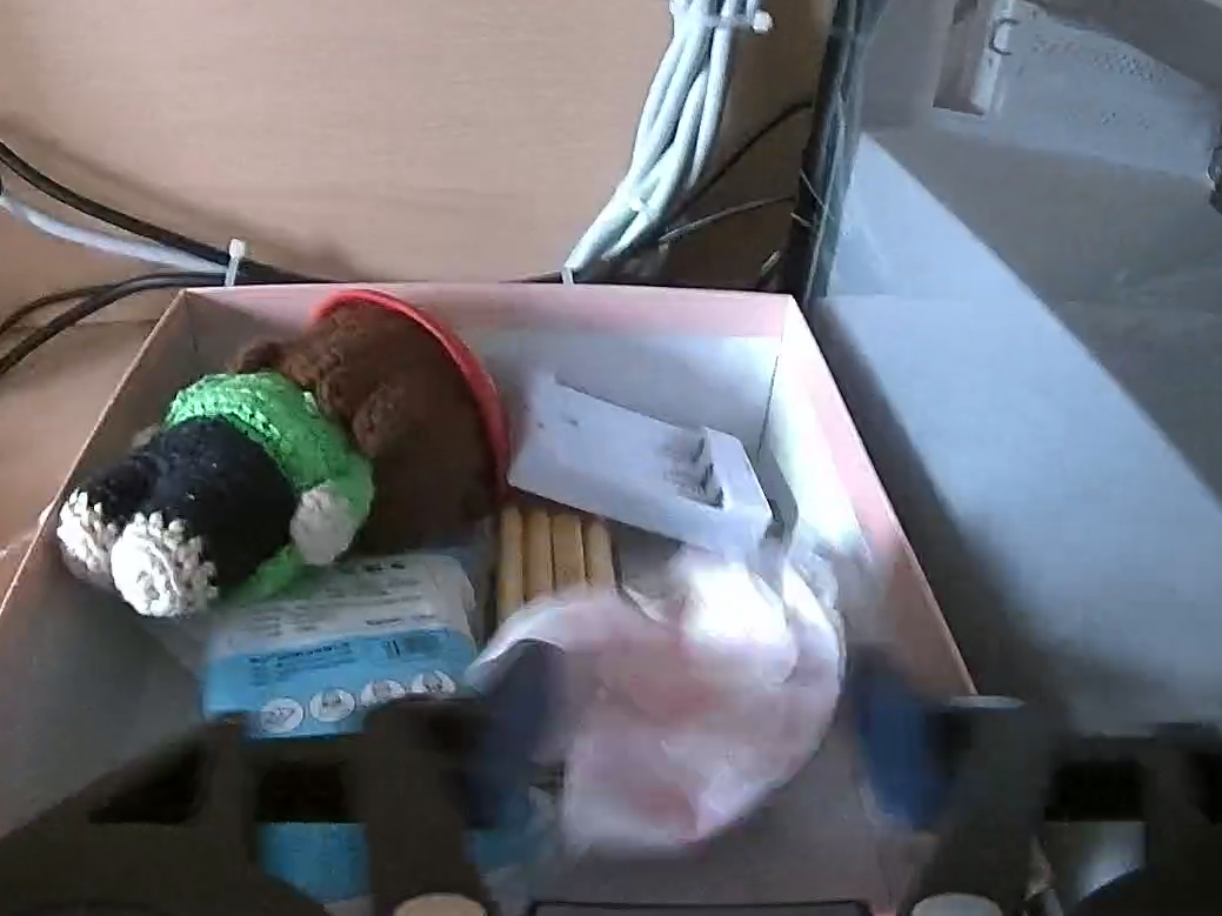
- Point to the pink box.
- (x=812, y=395)
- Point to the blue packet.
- (x=341, y=642)
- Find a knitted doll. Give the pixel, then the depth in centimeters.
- (x=241, y=477), 16.9 cm
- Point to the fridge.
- I can't answer that: there isn't a fridge in the photo.
